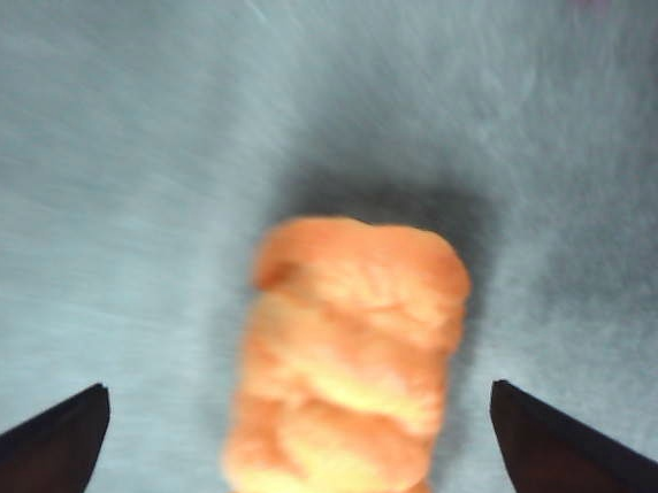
Alignment to the bread, two components please: lateral and vertical. Roughly is fine.
Answer:
1 cm to the right, then 0 cm up.
